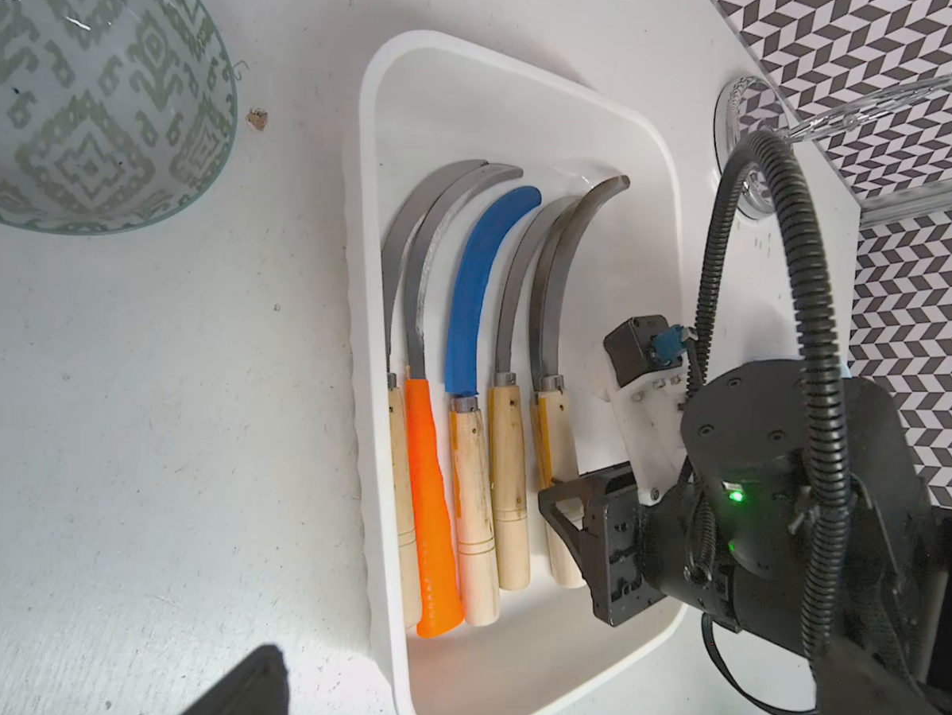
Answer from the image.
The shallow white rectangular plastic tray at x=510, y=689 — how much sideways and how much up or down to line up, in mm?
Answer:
left: 5; down: 224
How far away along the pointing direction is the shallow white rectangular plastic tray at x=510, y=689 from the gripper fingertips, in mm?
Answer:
136
